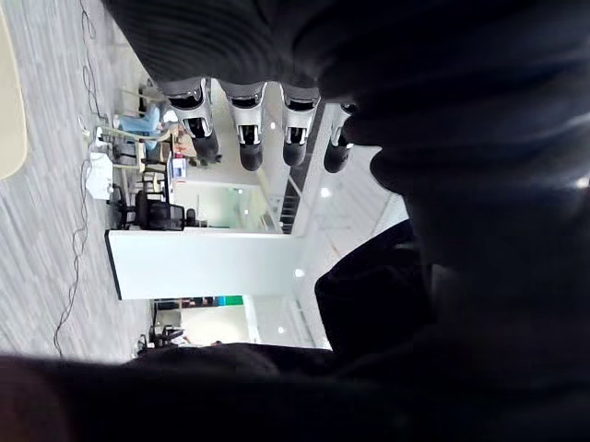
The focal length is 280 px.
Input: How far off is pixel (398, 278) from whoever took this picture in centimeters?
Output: 14.4cm.
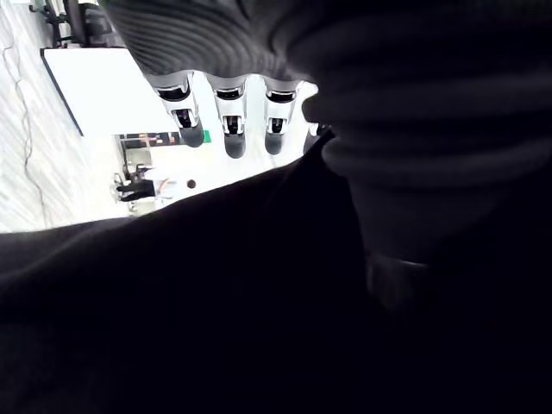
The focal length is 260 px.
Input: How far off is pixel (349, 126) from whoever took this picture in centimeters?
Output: 5.4cm.
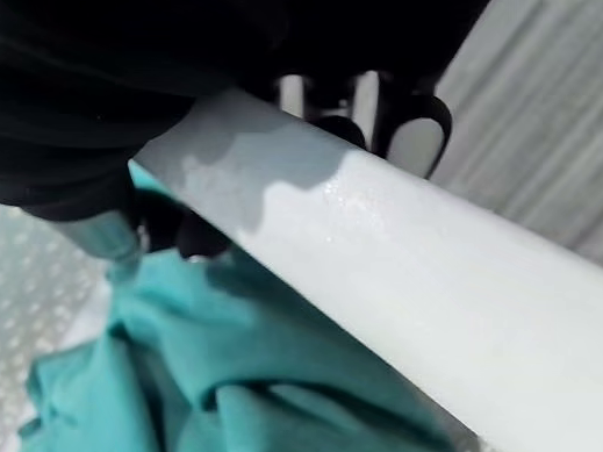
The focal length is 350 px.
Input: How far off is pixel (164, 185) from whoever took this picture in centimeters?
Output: 8.8cm.
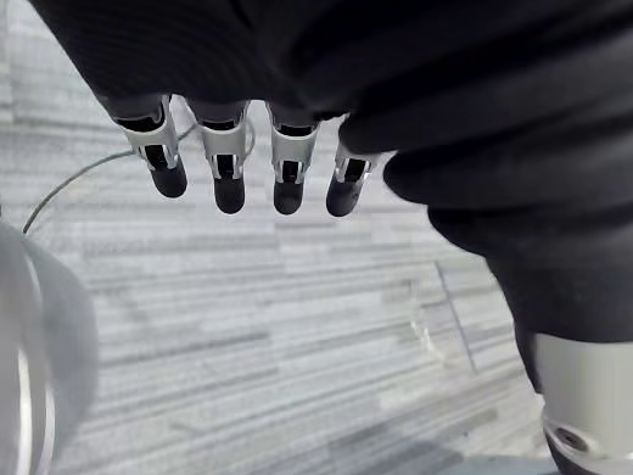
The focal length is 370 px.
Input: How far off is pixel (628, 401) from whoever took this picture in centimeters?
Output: 12.4cm.
